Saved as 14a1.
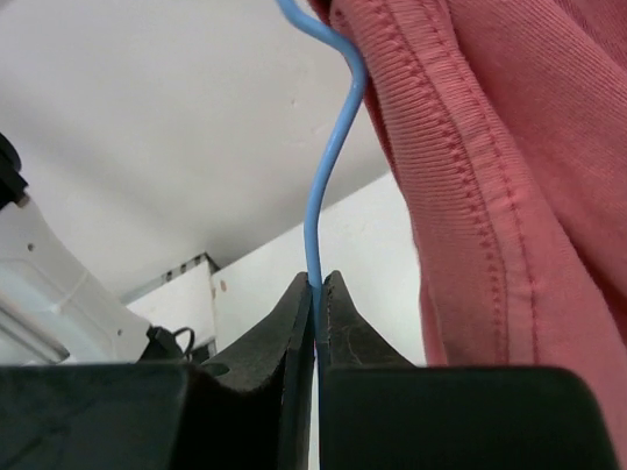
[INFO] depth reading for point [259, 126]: 0.734 meters.
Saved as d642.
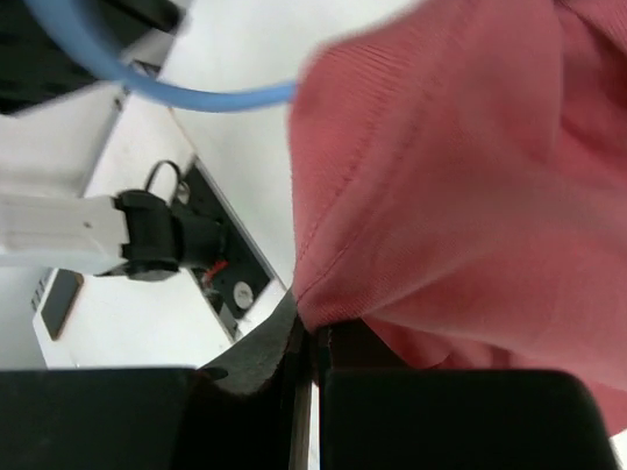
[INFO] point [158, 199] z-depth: 0.471 meters.
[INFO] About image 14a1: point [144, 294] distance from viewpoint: 0.845 meters.
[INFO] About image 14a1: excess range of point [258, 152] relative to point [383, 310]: 0.200 meters.
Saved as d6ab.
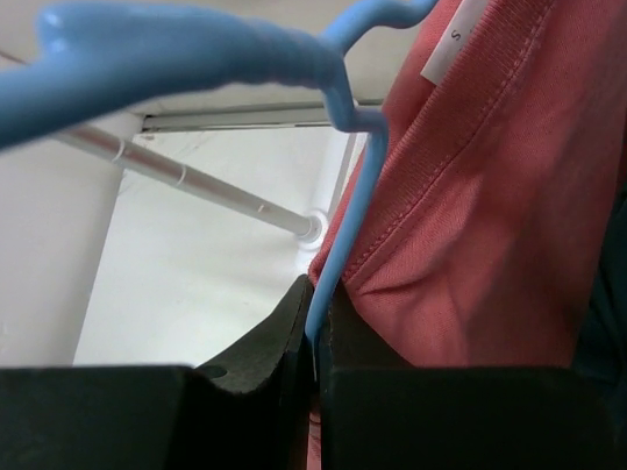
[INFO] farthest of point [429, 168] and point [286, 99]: Point [286, 99].
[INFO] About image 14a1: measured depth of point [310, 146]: 0.766 meters.
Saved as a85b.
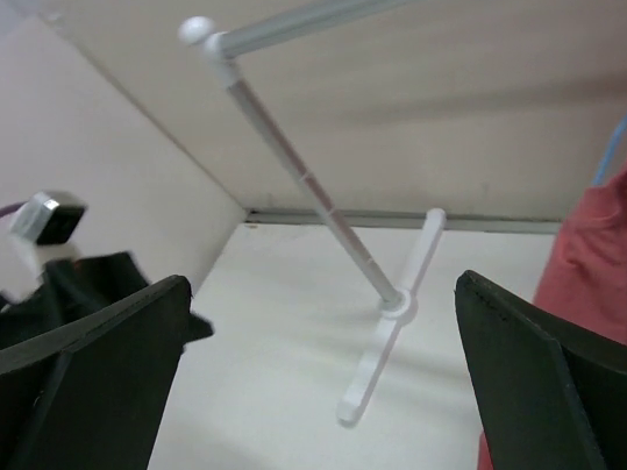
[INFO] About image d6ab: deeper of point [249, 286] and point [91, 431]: Point [249, 286].
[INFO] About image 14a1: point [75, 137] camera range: 0.690 meters.
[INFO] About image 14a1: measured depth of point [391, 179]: 0.753 meters.
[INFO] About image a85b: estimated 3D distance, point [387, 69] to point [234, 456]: 0.620 meters.
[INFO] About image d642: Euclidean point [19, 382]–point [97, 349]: 0.857 meters.
